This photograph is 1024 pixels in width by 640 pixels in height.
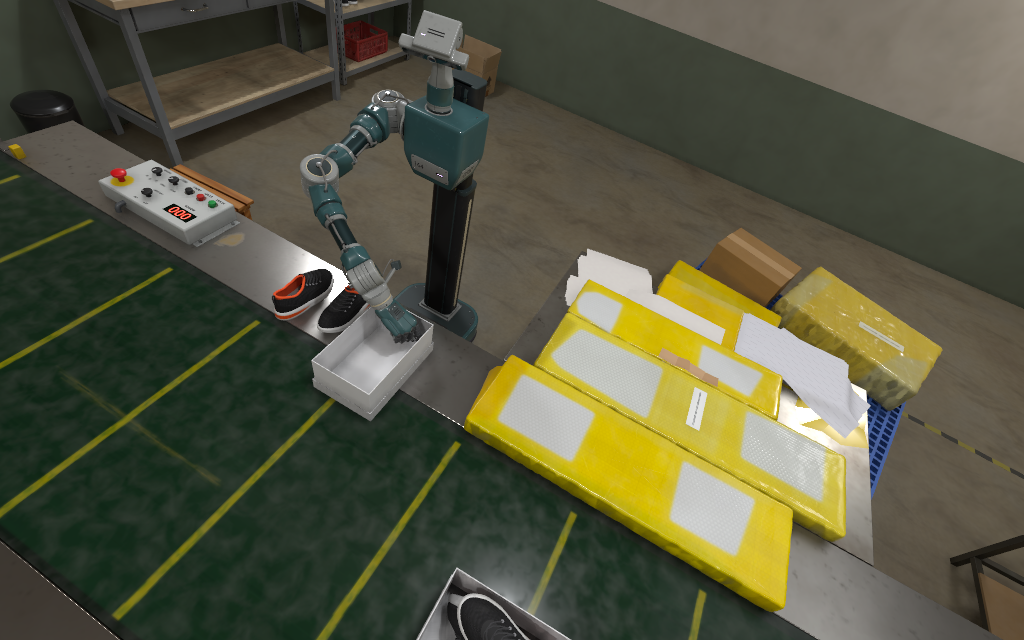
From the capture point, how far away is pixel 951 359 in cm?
309.4

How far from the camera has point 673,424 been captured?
1310mm

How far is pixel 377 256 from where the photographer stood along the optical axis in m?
2.675

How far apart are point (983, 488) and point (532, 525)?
2754 mm

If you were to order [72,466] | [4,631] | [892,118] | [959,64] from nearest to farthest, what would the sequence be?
[4,631] → [72,466] → [959,64] → [892,118]

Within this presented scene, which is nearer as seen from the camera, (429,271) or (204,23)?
(429,271)

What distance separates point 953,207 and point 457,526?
4.397 metres

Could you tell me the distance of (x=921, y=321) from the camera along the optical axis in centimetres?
331.2

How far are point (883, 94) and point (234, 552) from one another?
4.458 meters

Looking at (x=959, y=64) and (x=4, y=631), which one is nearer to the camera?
(x=4, y=631)

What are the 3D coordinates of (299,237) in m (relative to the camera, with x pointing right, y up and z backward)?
(-1.193, 0.463, -2.652)

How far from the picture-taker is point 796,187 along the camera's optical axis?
12.884 ft

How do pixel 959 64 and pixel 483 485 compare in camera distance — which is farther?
pixel 959 64

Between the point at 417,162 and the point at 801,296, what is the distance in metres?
2.282

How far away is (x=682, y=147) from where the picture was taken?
4.155m

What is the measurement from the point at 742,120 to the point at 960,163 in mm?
1485

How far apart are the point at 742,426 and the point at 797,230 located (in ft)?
10.264

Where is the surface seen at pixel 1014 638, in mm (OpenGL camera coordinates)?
(1927, -1221, -1810)

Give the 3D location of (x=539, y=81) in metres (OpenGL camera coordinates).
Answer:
(0.256, 2.217, -4.390)

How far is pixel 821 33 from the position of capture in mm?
3275

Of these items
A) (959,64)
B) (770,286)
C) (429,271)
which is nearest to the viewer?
(429,271)

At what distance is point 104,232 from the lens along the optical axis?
143.2 centimetres

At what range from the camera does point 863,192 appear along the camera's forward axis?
12.228ft
